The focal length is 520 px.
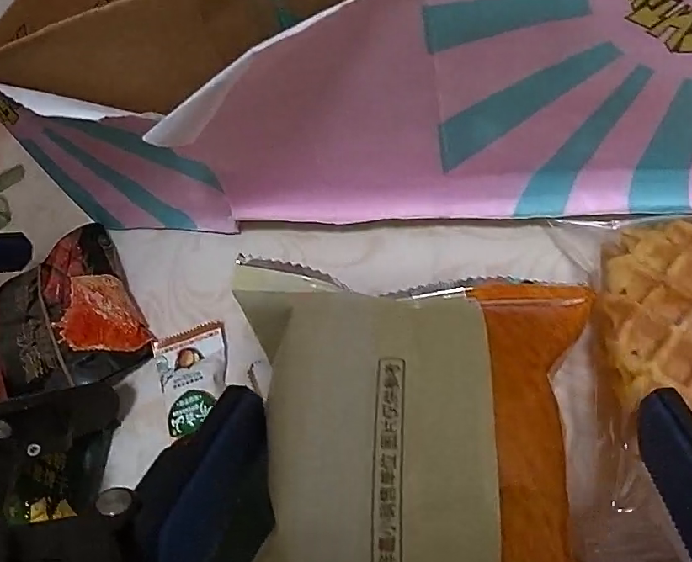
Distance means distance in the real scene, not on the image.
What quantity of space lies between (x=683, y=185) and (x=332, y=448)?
14.0 centimetres

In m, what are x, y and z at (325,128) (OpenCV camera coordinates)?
(-0.007, -0.043, 0.141)

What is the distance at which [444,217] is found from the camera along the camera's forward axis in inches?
6.73

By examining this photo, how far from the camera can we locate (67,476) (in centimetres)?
15.9

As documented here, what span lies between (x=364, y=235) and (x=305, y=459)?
103mm

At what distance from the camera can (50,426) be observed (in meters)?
0.154

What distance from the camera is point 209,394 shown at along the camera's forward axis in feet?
0.540

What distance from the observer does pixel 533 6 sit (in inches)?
3.87

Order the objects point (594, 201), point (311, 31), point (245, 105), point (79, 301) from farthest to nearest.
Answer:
1. point (79, 301)
2. point (594, 201)
3. point (245, 105)
4. point (311, 31)

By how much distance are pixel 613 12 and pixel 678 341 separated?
8.4cm

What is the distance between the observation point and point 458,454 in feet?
0.294

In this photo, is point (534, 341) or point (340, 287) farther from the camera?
point (340, 287)

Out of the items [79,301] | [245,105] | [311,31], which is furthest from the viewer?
[79,301]

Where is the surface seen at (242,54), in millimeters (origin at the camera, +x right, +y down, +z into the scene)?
(-28, -56, 120)

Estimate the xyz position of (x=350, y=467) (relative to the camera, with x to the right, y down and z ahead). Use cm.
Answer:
(0.0, 3.5, 9.2)

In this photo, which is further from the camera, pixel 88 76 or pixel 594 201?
pixel 594 201

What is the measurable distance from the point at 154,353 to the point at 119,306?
0.88 inches

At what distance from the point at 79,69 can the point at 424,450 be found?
0.447 ft

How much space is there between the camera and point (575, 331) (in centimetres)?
12.3

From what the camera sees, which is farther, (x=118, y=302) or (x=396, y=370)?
(x=118, y=302)

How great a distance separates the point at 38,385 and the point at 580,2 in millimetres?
201

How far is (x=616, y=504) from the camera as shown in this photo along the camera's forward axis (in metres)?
0.121

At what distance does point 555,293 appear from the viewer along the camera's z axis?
13.5 cm
